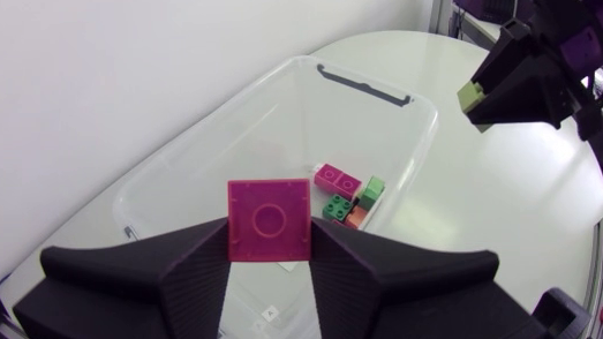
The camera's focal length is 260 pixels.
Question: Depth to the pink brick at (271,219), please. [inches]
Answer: The depth is 4.1 in.

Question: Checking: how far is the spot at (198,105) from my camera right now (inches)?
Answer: I'd estimate 19.9 in.

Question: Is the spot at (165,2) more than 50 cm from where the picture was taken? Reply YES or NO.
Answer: NO

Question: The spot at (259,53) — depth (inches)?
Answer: Estimated at 21.8 in.

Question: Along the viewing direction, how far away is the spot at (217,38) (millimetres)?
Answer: Around 449 mm.

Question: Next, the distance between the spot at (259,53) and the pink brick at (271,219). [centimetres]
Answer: About 54.0 cm, straight-line.

